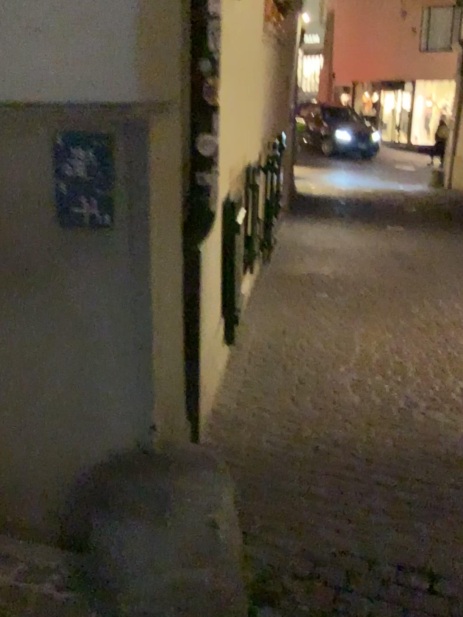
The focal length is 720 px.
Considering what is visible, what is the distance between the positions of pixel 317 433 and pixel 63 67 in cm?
206

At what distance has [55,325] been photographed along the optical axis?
1.90m

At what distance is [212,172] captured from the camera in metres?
2.66

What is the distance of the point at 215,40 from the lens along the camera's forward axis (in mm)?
2645

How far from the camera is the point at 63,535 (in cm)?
206

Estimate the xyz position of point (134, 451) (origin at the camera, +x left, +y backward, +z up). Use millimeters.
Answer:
(271, -1992, -396)

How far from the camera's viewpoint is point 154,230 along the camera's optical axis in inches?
83.3

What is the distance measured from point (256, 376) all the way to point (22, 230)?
229 centimetres

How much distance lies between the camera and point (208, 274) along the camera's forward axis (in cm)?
364

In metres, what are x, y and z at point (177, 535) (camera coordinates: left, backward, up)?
(0.14, -1.82, -0.58)

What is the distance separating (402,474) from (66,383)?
1.56 meters

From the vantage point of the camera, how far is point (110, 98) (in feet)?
5.73

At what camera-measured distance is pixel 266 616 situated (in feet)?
6.61

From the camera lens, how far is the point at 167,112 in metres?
2.18

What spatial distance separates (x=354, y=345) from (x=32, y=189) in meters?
3.09

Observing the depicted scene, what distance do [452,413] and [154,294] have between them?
200 centimetres

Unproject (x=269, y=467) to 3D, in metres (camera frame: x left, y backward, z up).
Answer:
(-0.15, -2.90, -0.64)
